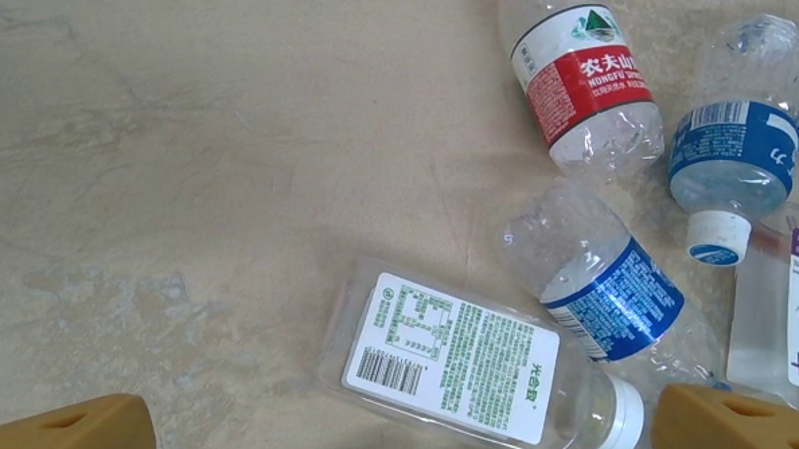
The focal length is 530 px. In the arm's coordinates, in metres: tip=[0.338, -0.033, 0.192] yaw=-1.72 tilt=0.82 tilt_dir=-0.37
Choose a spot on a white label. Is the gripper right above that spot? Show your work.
White label: pixel (453, 359)
Where the gripper would land: (315, 408)
Gap right in the picture ≈ 0.057 m
Gap up in the picture ≈ 0.022 m
Picture right, in the arm's axes = (cos(yaw), sin(yaw)) = (cos(-1.72), sin(-1.72)) = (-0.149, -0.989)
Picture up, in the arm's axes = (-sin(yaw), cos(yaw)) = (0.989, -0.149)
Move = gap right × picture right + gap up × picture up = 0.057 × (-0.149, -0.989) + 0.022 × (0.989, -0.149) = (0.013, -0.060) m
Target = tip + move = (0.338, -0.033) + (0.013, -0.060) = (0.351, -0.093) m
Length of the move = √(0.013² + (-0.060)²) = 0.061 m
Lined up (within 0.02 m)? 0.061 ≥ 0.02, so no
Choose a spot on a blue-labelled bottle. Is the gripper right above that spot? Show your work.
Blue-labelled bottle: pixel (735, 149)
Where the gripper would land: (315, 408)
Gap right in the picture ≈ 0.222 m
Gap up in the picture ≈ 0.138 m
Picture right, in the arm's axes = (cos(yaw), sin(yaw)) = (cos(-1.72), sin(-1.72)) = (-0.149, -0.989)
Picture up, in the arm's axes = (-sin(yaw), cos(yaw)) = (0.989, -0.149)
Move = gap right × picture right + gap up × picture up = 0.222 × (-0.149, -0.989) + 0.138 × (0.989, -0.149) = (0.103, -0.240) m
Target = tip + move = (0.338, -0.033) + (0.103, -0.240) = (0.441, -0.273) m
Length of the move = √(0.103² + (-0.240)²) = 0.261 m
Lined up (within 0.02 m)? 0.261 ≥ 0.02, so no
